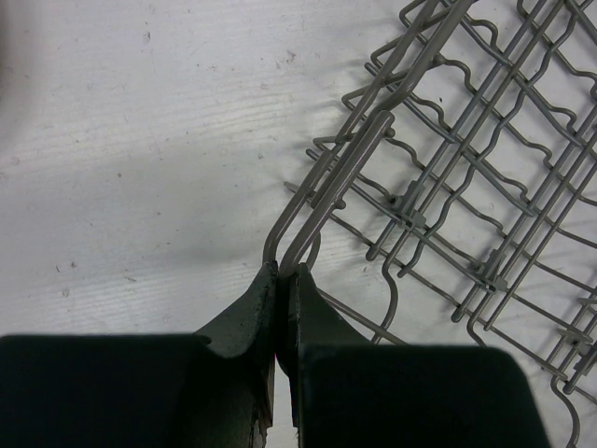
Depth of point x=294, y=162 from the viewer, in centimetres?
21.1 centimetres
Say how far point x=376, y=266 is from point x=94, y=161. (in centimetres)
17.2 centimetres
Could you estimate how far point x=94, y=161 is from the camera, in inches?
7.3 inches
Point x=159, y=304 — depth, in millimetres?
208 millimetres
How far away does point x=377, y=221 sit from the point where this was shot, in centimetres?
22.6 centimetres
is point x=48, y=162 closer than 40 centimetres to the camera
yes
